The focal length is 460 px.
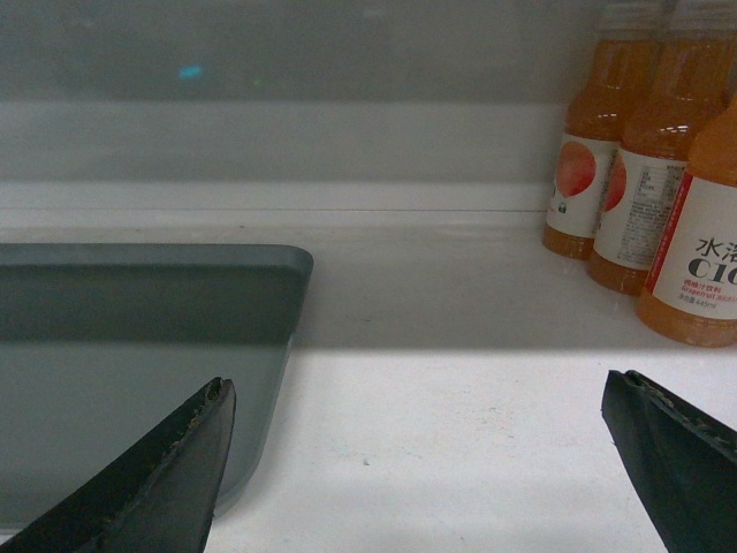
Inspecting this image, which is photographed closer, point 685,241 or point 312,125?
point 685,241

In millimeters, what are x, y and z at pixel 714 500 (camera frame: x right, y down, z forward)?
(53, 34, 72)

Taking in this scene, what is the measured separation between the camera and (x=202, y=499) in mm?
85

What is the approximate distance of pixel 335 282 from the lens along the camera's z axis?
15.04 inches

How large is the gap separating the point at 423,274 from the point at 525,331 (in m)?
0.105

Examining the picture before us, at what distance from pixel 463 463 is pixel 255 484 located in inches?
3.88

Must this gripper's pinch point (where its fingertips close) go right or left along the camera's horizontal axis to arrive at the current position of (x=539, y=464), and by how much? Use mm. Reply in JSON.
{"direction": "right", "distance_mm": 70}

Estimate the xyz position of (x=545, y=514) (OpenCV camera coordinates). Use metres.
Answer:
(0.073, 0.100, 0.199)

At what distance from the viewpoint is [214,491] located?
0.296 ft

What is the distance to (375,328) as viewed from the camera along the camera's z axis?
32.5 cm

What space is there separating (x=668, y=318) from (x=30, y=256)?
1.677 ft

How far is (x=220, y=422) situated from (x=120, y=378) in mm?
219

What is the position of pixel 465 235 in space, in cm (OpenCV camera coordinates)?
(8.9, -5.0, 46.5)

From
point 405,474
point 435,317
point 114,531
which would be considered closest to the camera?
point 114,531

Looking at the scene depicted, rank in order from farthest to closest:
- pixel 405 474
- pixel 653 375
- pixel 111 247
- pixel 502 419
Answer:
1. pixel 111 247
2. pixel 653 375
3. pixel 502 419
4. pixel 405 474

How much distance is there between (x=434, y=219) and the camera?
47.8cm

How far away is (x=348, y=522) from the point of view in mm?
195

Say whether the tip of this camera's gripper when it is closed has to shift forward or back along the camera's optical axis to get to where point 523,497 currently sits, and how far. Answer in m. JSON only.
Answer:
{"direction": "forward", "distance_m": 0.105}

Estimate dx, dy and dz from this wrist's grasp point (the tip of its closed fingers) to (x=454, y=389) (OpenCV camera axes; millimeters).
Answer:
(36, 39, 168)

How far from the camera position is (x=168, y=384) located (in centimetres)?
26.5

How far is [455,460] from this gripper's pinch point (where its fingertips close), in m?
0.141

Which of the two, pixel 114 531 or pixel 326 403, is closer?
pixel 114 531

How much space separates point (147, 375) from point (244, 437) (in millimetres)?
84

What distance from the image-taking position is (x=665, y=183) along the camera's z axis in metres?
0.316

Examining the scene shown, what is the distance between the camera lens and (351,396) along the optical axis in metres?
0.263

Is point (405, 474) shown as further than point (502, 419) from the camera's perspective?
No

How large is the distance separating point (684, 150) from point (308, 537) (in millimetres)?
325
